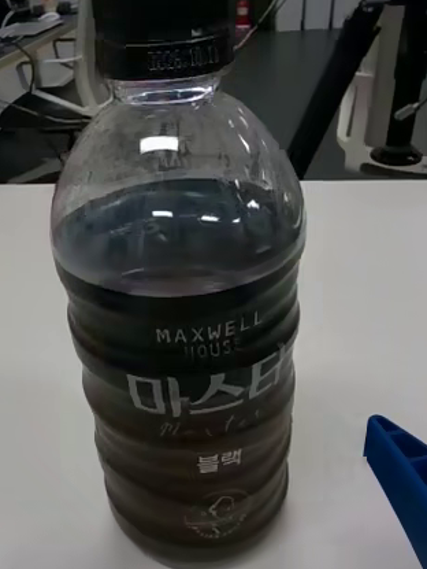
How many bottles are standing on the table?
One bottle

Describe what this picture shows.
A clear plastic bottle of dark Maxwell House drink with a black cap stands on a white table, with part of a blue object to its right and office furniture in the background.

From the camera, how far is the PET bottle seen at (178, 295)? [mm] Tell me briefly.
121 millimeters from the camera.

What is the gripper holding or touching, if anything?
Nothing that can be seen

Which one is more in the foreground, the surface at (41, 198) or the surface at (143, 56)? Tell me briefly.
The surface at (143, 56).

